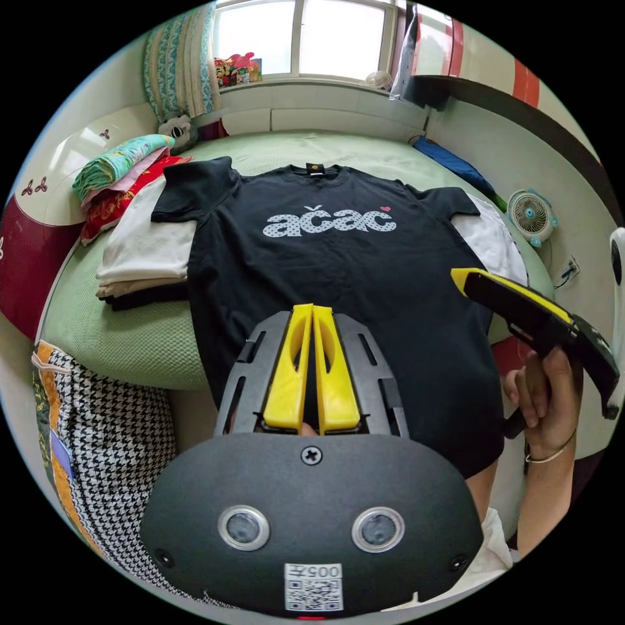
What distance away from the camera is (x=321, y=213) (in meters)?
0.37

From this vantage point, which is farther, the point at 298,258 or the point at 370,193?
the point at 370,193

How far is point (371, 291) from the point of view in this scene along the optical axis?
28.6 centimetres

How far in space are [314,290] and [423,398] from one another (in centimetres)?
23.0

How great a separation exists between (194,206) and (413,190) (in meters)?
0.59

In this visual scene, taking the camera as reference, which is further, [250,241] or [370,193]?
[370,193]

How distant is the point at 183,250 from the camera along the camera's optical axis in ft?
0.84

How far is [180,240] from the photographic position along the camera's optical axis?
10.20 inches

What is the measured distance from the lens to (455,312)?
0.896ft

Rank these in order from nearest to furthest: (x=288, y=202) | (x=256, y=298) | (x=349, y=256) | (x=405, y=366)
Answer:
1. (x=405, y=366)
2. (x=256, y=298)
3. (x=349, y=256)
4. (x=288, y=202)

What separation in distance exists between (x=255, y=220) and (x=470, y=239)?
0.49m

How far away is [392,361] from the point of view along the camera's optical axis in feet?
0.80

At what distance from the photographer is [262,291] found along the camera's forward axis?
0.28 m

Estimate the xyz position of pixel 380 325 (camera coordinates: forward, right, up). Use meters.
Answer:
(0.265, 0.099, -0.013)

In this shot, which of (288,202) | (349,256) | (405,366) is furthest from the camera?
(288,202)

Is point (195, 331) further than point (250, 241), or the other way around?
point (250, 241)

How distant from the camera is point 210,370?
23.5cm

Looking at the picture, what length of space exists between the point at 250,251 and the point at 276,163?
50.6cm

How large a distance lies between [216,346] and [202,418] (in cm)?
55.1

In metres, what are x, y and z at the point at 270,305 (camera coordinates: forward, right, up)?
(0.269, -0.066, 0.018)

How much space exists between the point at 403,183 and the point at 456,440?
2.406 ft

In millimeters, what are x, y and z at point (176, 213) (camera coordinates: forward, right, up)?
(256, -263, 197)

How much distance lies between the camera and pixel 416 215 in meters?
0.38
